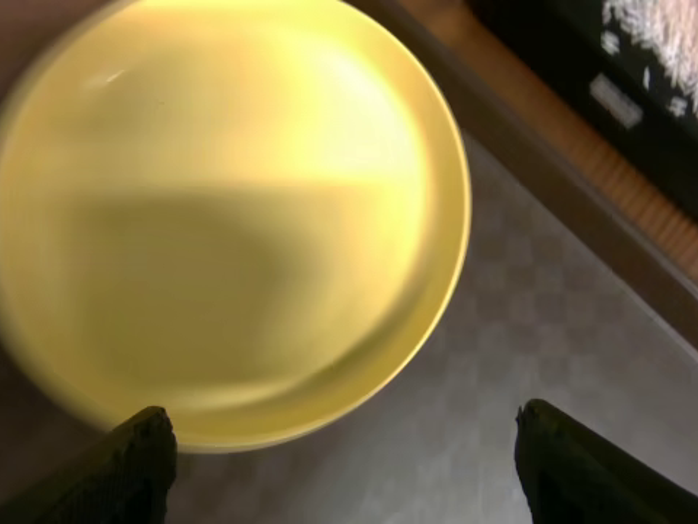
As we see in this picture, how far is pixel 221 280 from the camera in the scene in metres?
0.194

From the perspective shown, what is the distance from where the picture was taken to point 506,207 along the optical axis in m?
0.206

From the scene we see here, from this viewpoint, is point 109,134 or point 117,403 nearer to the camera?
point 117,403

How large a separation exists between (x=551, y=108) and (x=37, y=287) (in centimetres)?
22.9

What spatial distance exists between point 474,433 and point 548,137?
130mm

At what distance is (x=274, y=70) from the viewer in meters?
0.205

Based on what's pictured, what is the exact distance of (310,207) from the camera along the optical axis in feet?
0.660

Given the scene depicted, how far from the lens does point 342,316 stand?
19.5 centimetres

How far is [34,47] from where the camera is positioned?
0.688 feet

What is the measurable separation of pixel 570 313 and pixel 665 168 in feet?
0.231

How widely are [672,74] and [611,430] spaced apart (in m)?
0.161

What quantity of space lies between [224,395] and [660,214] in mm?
200

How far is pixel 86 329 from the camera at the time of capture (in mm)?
185

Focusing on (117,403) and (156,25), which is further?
(156,25)

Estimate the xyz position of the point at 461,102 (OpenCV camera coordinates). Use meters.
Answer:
(0.050, -0.071, 0.213)

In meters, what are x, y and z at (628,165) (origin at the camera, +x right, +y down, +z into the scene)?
(0.122, -0.042, 0.207)

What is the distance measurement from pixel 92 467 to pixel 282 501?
13.3cm

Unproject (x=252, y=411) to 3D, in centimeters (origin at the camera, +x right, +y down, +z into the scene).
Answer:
(-3.8, 5.8, 18.2)

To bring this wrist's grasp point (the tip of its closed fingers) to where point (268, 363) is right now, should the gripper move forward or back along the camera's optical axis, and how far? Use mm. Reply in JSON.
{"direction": "forward", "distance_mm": 94}

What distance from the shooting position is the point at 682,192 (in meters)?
0.196

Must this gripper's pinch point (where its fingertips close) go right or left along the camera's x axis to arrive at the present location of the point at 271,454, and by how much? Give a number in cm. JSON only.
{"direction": "left", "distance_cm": 2.7}

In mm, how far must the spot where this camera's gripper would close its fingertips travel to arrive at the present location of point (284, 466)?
103

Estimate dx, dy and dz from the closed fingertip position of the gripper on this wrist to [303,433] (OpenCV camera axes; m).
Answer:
(-0.014, 0.030, 0.080)

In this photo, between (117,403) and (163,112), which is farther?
(163,112)

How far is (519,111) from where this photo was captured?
0.211m
